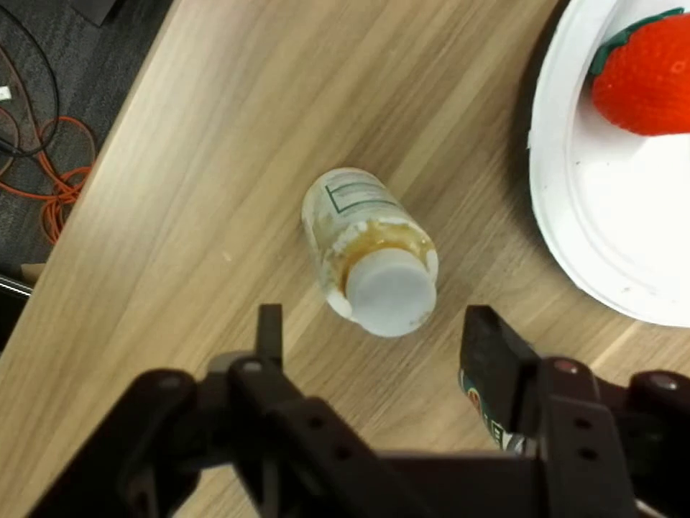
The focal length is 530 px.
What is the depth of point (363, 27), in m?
0.220
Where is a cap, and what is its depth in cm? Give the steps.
Location: (393, 294)
Endpoints: (357, 261), (420, 324)
Size in the image = sqrt((420 - 357)**2 + (324 - 261)**2) = 89 px
Real size ~ 2.8 cm
Depth = focal length * real size / size in the image = 530 * 2.8 / 89 = 16.7 cm
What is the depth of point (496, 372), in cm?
14.2
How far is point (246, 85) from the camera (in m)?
0.228
